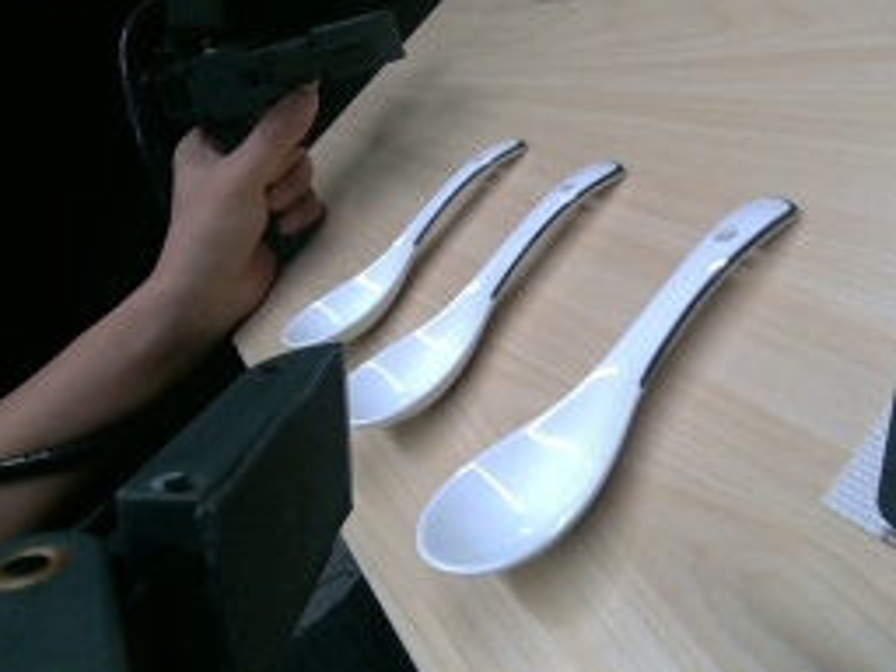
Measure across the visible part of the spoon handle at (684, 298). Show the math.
Physical size ~ 6.8 cm
Endpoints: (617, 374), (776, 196)
Apparent size = sqrt((776 - 617)**2 + (374 - 196)**2) = 239 px
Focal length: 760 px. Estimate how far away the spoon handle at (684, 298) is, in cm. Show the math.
Distance = focal length * physical size / apparent size = 760 * 6.8 / 239 = 21.6 cm
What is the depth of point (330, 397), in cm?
9.2
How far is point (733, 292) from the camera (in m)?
0.208
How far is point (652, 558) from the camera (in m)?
0.173
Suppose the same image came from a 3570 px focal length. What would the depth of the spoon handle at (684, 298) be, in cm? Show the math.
Distance = focal length * physical size / apparent size = 3570 * 6.8 / 239 = 101.6 cm
